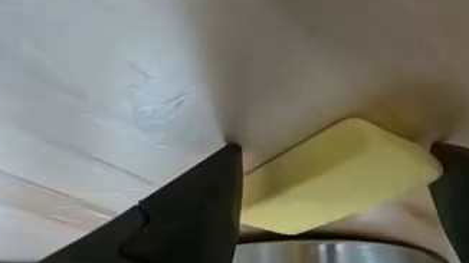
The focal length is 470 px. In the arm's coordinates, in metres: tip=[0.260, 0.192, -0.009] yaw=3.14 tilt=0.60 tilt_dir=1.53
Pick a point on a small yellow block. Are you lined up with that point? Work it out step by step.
Small yellow block: at (335, 176)
Where the gripper would land if lowered straight down: (342, 165)
Offset right in the image ~ -0.001 m
Offset up in the image ~ 0.002 m
Image right, in the arm's axes = (cos(yaw), sin(yaw)) = (cos(3.14), sin(3.14)) = (-1.000, 0.002)
Image up, in the arm's axes = (-sin(yaw), cos(yaw)) = (-0.002, -1.000)
Move = offset right * image right + offset up * image up = -0.001 * (-1.000, 0.002) + 0.002 * (-0.002, -1.000) = (0.001, -0.002) m
Target = tip + move = (0.260, 0.192) + (0.001, -0.002) = (0.261, 0.190) m
Distance to move = sqrt(0.001**2 + (-0.002)**2) = 0.002 m
Lined up (within 0.02 m)? 0.002 < 0.02, so yes
